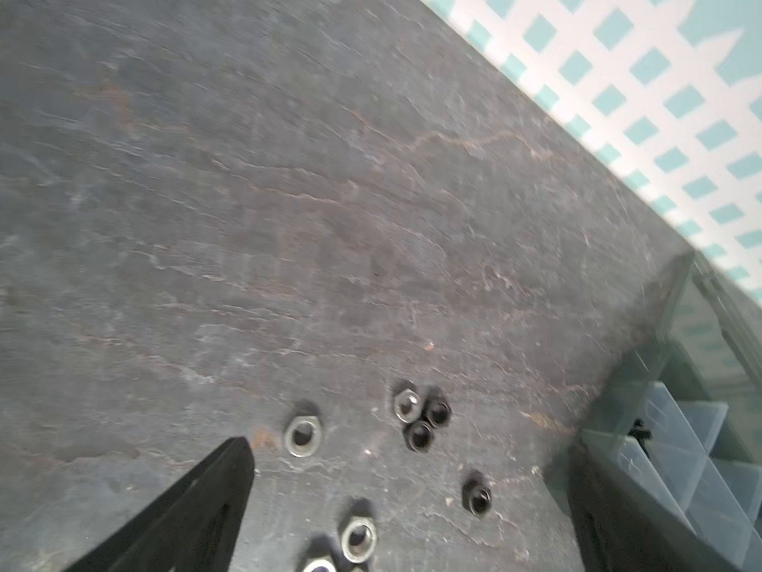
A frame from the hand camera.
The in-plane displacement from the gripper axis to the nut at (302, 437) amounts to 7.1 cm left and 10.6 cm down.
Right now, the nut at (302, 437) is 15.5 cm from the gripper tips.
